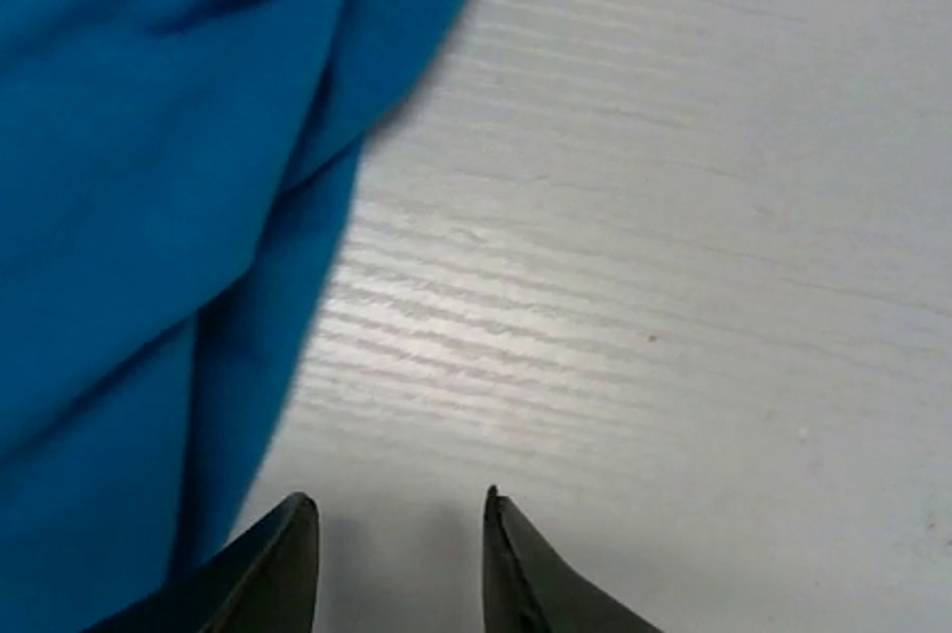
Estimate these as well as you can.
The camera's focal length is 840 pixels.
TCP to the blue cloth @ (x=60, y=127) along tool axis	6.0 cm
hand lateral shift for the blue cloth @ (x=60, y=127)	6.5 cm left
